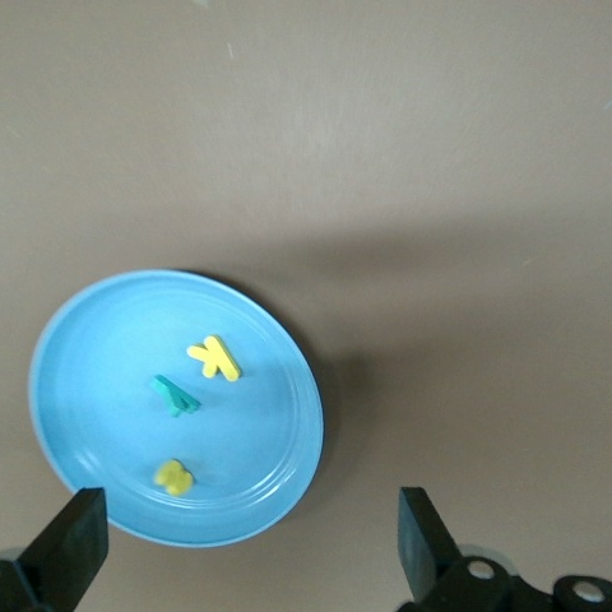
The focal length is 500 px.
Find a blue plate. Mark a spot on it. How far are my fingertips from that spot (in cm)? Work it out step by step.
Where the fingertips would meet: at (254, 498), depth ≈ 16.4 cm
Blue plate: at (92, 395), depth ≈ 34.3 cm
Ahead = object depth − fingertip depth = 34.3 − 16.4 = 17.9 cm
Right of the fingertips ≈ -12.4 cm
Down from the fingertips ≈ -0.3 cm
Total distance = √(ahead² + right² + down²) = √(17.9² + (-12.4)² + (-0.3)²) = 21.8 cm
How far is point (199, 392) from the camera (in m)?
0.34
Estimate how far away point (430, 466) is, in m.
0.33
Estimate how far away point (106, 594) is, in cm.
39.7
